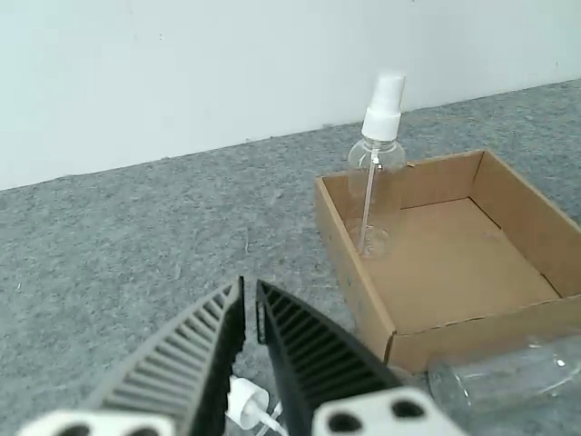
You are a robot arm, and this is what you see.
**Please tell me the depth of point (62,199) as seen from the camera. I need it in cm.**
38.4

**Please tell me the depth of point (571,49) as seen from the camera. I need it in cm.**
51.9

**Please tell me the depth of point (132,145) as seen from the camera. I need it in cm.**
44.4

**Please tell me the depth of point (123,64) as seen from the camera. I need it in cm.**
39.5

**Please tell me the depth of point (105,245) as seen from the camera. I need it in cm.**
33.2

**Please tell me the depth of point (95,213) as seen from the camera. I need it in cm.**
36.4

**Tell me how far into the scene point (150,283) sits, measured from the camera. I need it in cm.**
29.7

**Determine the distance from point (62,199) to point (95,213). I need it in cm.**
4.8

